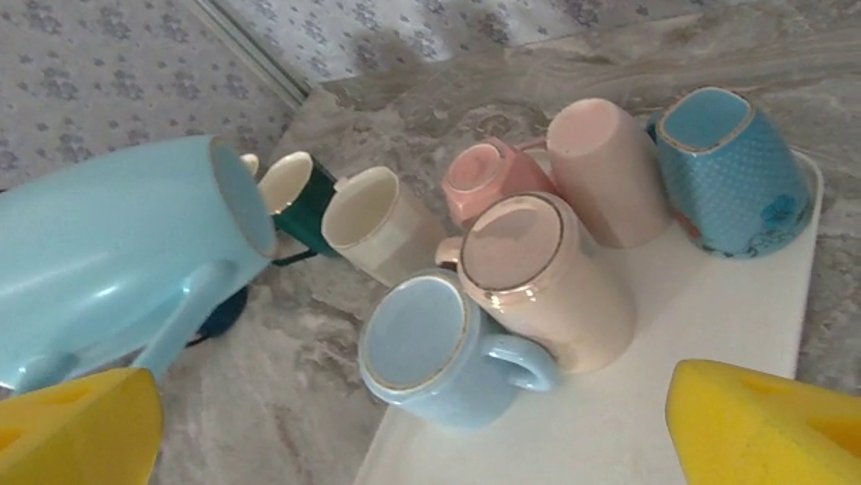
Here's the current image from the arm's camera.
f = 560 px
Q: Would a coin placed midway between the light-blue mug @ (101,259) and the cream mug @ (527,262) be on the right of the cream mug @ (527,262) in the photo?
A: no
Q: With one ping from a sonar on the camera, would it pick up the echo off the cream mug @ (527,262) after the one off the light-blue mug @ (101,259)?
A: yes
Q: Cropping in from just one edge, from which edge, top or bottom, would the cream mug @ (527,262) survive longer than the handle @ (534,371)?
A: bottom
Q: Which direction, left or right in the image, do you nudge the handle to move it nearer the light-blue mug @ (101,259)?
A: left
